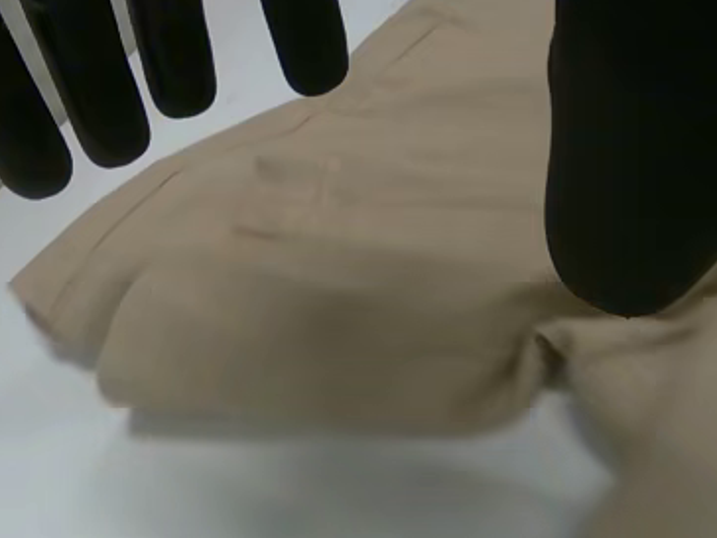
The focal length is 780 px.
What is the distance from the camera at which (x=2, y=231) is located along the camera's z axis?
0.552 m

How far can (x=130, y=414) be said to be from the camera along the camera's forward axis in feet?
0.998

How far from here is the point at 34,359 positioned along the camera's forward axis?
380mm

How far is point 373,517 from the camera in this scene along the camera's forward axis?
221mm

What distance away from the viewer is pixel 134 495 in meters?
0.269

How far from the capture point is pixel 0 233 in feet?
1.808

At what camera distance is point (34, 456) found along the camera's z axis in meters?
0.316

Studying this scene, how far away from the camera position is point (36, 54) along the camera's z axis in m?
0.635
